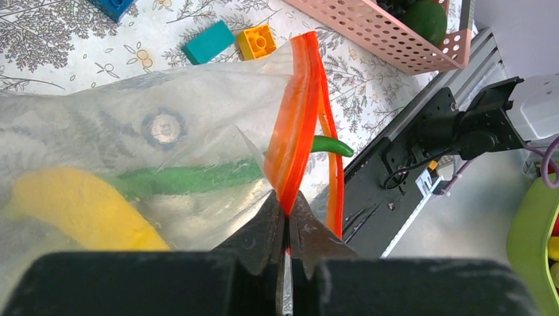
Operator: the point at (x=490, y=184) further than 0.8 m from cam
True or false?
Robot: false
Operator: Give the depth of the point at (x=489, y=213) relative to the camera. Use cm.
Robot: 63 cm from the camera.
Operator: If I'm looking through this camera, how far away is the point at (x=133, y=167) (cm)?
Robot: Roughly 29 cm.
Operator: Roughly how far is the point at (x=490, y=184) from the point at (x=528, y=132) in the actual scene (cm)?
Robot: 29 cm
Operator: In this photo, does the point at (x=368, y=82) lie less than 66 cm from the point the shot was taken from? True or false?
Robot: true
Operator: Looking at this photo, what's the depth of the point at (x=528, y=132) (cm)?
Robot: 38 cm from the camera.
